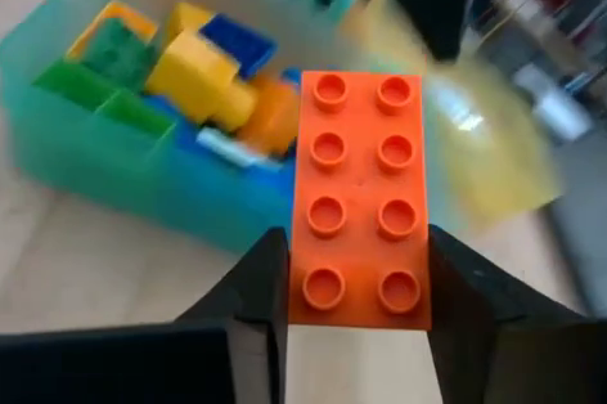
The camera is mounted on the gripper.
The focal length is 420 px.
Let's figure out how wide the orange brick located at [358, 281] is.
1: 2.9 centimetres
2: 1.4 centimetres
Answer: 1
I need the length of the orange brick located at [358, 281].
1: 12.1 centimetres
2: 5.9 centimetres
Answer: 2
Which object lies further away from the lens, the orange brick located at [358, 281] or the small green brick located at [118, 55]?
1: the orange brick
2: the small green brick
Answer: 2
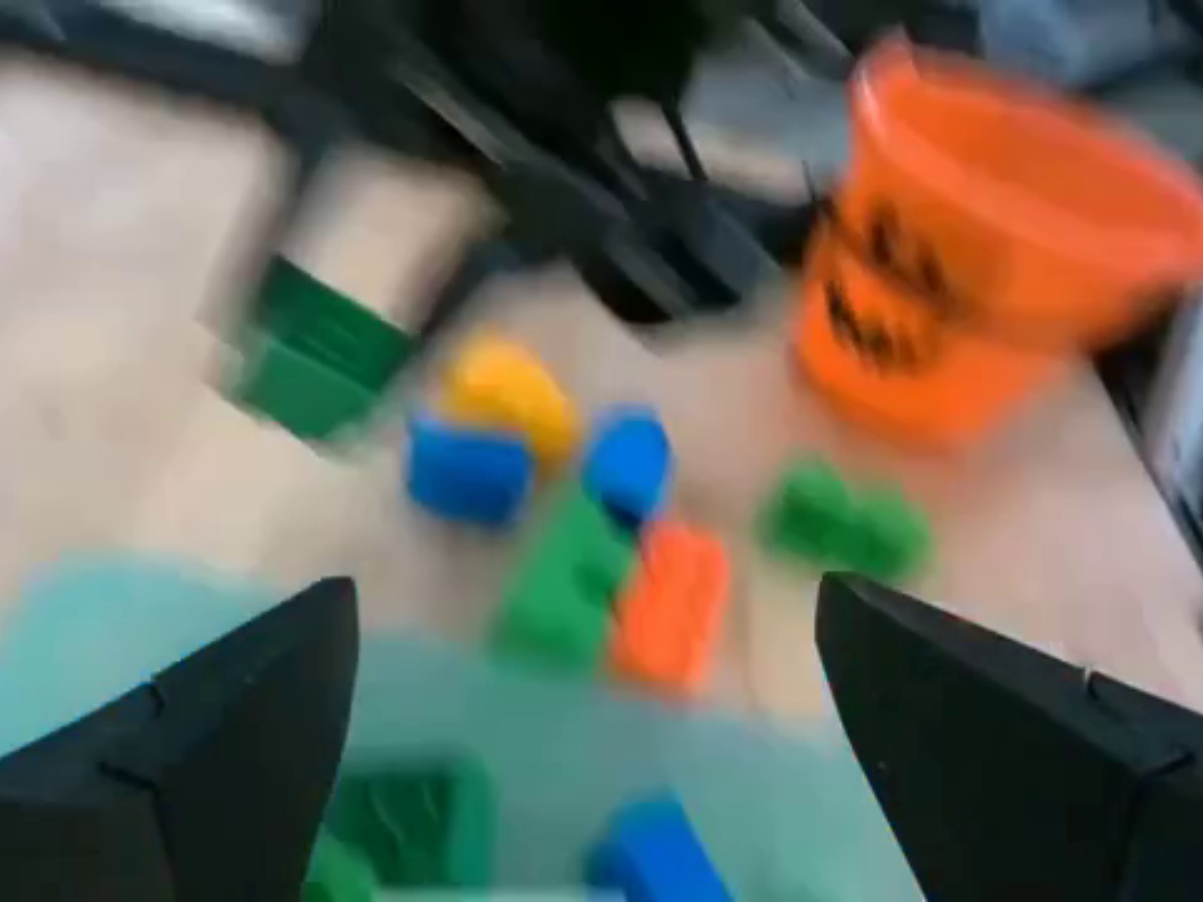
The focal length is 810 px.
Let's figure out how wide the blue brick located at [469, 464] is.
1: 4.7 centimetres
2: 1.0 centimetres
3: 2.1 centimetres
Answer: 1
